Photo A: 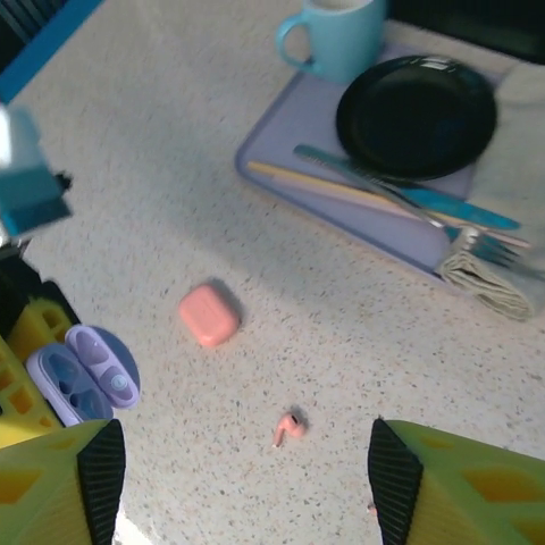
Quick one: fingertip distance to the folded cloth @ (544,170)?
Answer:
40.6 cm
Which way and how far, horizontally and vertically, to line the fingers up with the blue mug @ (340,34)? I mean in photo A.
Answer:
9.2 cm right / 9.3 cm up
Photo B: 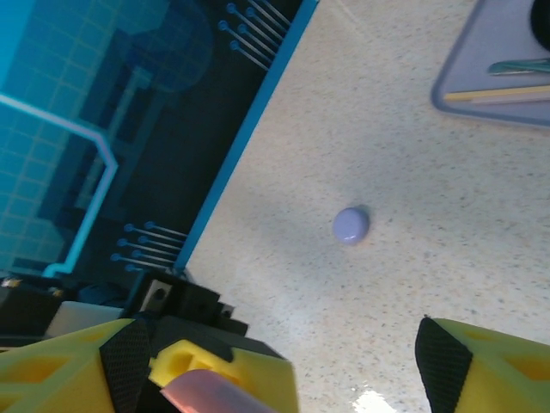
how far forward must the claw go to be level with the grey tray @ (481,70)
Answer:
34.8 cm
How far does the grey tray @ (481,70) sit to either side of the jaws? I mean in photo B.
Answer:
23.4 cm right
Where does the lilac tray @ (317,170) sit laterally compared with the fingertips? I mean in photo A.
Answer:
7.7 cm right
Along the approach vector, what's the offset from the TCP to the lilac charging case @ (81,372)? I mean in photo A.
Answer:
9.6 cm
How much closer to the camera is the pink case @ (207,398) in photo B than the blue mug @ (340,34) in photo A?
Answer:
31.9 cm
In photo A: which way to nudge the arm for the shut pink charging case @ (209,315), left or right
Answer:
left
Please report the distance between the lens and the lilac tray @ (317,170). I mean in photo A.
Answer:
45.7 cm
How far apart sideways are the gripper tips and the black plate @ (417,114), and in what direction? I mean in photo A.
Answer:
17.5 cm right
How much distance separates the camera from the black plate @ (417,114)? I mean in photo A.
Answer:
44.3 cm
